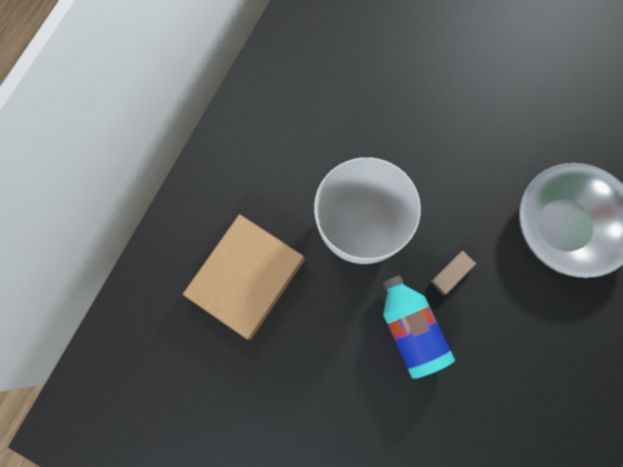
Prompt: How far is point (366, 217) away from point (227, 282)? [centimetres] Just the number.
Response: 25.6

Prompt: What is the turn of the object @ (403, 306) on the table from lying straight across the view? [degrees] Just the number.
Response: 67

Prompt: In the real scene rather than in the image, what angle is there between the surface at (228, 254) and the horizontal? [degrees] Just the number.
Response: 0

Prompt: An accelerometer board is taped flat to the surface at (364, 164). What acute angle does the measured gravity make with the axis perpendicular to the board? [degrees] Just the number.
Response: 88

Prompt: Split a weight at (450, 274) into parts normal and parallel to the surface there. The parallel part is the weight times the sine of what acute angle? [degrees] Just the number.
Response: 0

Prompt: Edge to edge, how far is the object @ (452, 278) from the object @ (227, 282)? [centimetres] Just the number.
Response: 21.1

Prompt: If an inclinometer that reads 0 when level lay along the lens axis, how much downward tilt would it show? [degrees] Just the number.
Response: 78

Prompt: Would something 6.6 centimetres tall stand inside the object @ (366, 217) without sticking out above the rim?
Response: yes

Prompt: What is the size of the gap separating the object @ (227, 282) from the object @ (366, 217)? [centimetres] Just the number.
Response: 4.3

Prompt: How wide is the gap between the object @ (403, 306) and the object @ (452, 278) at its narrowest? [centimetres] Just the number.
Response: 3.4

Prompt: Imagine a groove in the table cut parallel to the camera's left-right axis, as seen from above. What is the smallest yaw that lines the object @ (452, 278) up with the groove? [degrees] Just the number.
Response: 44

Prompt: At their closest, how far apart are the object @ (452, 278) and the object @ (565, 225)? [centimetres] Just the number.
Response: 8.3

